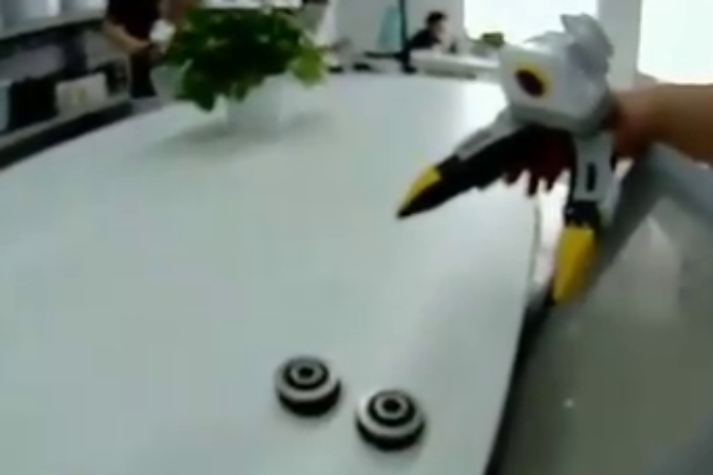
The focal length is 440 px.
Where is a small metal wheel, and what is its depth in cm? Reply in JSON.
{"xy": [307, 384], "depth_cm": 28.5}
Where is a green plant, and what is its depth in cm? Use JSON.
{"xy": [224, 52], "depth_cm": 77.1}
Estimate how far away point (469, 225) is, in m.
0.502
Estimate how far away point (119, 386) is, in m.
0.315
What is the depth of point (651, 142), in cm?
24.1
